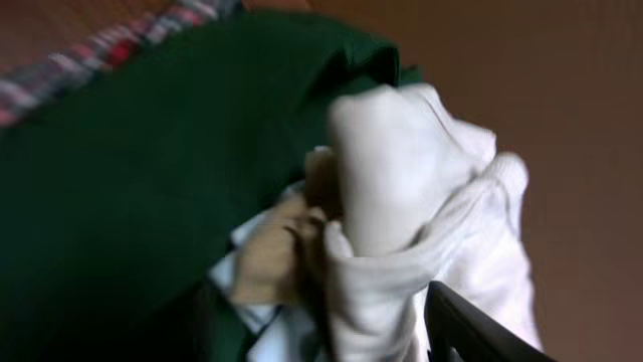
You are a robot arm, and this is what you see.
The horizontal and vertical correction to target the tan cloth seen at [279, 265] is 12 mm left and 4 mm up.
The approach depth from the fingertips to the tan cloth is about 9 mm.
